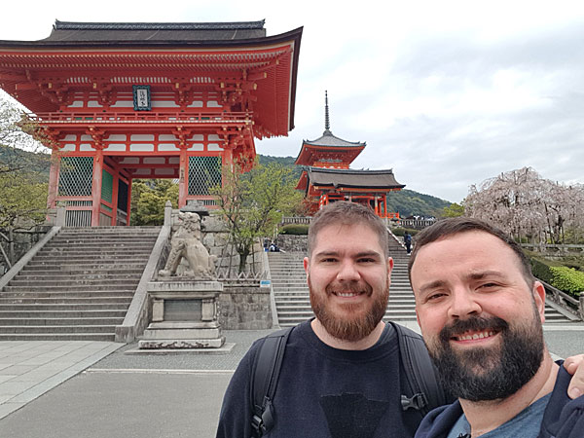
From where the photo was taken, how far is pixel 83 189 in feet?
50.5

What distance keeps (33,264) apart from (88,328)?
4854 millimetres

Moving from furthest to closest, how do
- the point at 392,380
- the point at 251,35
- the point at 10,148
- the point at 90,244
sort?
the point at 251,35 > the point at 90,244 > the point at 10,148 > the point at 392,380

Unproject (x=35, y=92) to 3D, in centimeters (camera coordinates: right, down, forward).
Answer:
(-1255, -617, 1725)

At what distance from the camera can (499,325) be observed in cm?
98

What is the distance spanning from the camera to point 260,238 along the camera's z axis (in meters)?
14.5

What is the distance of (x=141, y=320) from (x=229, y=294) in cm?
257

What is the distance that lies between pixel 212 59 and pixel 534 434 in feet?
54.5

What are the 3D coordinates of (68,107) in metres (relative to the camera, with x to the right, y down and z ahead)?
(-10.39, -5.18, 16.41)

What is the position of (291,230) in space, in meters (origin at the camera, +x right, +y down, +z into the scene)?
(-0.03, 0.73, 22.88)

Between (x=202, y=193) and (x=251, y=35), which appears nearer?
(x=202, y=193)

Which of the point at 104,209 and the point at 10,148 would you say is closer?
the point at 10,148

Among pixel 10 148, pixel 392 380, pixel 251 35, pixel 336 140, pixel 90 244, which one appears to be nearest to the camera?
pixel 392 380

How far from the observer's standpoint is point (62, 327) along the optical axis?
859 centimetres

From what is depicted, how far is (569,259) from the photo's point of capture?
695 inches

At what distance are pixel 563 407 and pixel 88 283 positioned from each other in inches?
473

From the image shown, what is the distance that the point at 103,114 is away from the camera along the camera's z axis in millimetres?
15859

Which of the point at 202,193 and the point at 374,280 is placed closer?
the point at 374,280

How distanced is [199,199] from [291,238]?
8.58 metres

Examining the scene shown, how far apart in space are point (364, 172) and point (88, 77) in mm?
21561

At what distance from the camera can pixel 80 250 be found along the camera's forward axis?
40.8 ft

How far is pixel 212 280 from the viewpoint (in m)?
7.91

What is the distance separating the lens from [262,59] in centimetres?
1534
